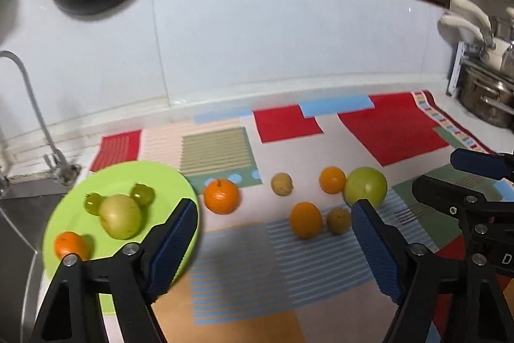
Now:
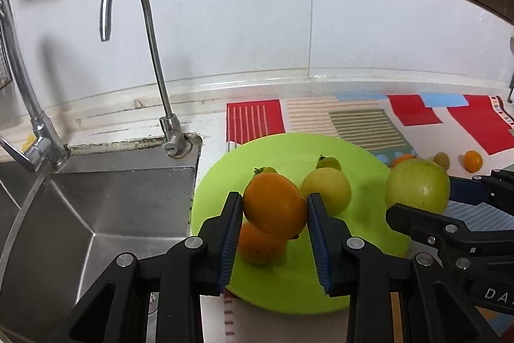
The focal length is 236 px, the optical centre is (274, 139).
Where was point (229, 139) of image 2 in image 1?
[91, 170]
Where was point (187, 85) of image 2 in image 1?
[78, 122]
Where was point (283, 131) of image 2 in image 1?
[135, 159]
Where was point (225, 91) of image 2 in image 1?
[103, 125]
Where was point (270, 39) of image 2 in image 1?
[128, 75]
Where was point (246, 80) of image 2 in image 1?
[118, 114]
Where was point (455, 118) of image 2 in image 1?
[347, 125]
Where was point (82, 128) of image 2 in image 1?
[18, 162]
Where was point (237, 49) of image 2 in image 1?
[105, 88]
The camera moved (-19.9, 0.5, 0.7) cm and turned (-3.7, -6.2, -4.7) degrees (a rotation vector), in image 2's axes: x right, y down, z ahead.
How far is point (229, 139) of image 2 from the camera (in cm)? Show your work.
In image 1: (91, 170)
Lens distortion: too large to triangulate
Depth by eye ≈ 31.0 cm
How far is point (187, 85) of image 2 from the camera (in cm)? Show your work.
In image 1: (78, 122)
Lens distortion: too large to triangulate
Depth by eye ≈ 37.6 cm
